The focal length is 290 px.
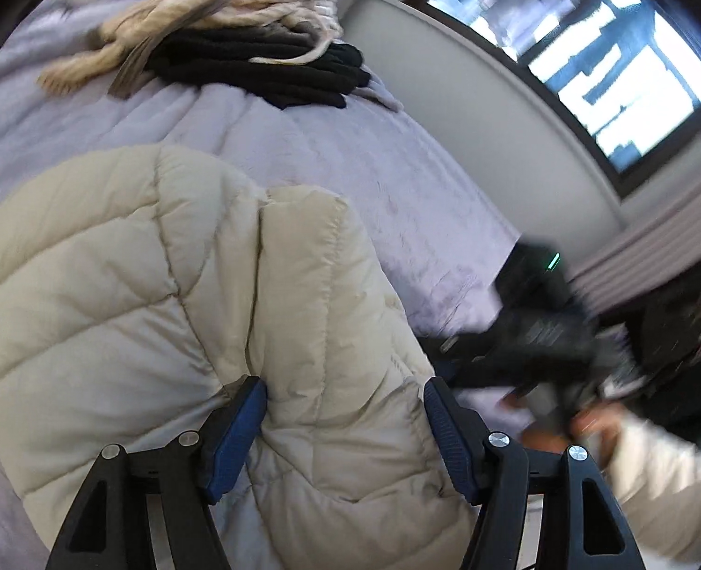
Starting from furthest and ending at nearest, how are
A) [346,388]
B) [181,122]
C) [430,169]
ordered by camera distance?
[430,169]
[181,122]
[346,388]

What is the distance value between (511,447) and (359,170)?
15.63 inches

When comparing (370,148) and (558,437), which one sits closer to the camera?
(558,437)

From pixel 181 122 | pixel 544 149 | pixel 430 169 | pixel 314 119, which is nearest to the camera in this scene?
pixel 181 122

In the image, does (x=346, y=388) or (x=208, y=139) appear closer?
(x=346, y=388)

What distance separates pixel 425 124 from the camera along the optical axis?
38.99 inches

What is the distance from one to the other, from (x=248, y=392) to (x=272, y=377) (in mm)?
15

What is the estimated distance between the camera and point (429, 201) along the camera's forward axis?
0.461 metres

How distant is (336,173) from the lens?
365 millimetres

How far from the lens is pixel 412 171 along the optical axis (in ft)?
1.603

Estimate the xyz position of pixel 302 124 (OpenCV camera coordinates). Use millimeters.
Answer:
(-73, -251, 397)

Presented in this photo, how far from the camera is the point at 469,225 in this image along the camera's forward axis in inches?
19.51

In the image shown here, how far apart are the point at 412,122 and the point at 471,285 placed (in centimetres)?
46.0

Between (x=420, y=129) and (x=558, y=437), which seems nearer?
(x=558, y=437)

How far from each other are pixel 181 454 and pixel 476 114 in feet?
3.934

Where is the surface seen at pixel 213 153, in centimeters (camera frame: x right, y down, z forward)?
(-15.4, -15.3, 28.0)

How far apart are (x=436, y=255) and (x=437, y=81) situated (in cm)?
95.8

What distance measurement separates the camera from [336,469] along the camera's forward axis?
94 millimetres

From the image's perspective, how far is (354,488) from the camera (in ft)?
0.293

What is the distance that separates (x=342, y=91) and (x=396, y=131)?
14.3 cm

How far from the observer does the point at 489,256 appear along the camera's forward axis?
0.477 m

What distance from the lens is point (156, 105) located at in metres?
0.276

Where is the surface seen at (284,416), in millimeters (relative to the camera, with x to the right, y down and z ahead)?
(-27, 53, 107)
